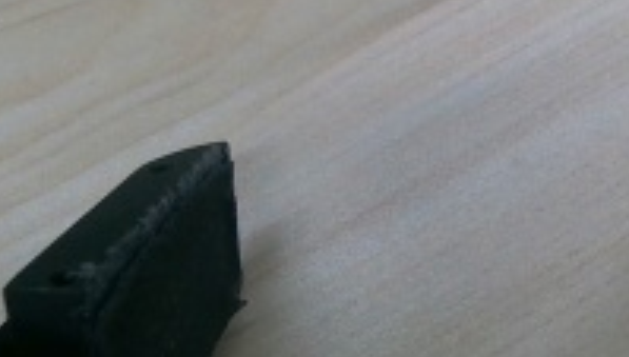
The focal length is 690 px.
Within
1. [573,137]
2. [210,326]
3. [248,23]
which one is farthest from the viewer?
[248,23]

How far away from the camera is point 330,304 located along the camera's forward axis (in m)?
0.107

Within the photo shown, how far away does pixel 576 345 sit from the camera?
0.097m

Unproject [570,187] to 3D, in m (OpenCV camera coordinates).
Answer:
(0.042, 0.002, 0.107)

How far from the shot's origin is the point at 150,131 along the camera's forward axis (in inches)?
4.94

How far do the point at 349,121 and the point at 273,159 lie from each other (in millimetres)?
14

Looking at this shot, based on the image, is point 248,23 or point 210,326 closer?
point 210,326

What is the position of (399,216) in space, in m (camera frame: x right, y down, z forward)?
(0.014, 0.006, 0.111)

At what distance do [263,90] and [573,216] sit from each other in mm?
58

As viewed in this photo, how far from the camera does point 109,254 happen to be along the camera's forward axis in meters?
0.067

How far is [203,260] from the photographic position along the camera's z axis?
0.273ft

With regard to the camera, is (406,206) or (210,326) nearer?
(210,326)

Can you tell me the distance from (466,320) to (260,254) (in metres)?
0.034

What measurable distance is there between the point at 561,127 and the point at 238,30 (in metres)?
0.063

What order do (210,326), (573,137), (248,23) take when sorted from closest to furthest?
1. (210,326)
2. (573,137)
3. (248,23)

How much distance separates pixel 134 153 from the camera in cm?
12.4

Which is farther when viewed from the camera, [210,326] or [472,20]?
[472,20]

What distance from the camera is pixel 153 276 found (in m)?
0.072

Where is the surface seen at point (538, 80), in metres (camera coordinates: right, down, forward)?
(0.040, -0.017, 0.116)

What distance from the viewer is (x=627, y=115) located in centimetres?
11.0

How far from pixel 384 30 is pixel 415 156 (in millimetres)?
27

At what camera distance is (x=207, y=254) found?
0.084 m
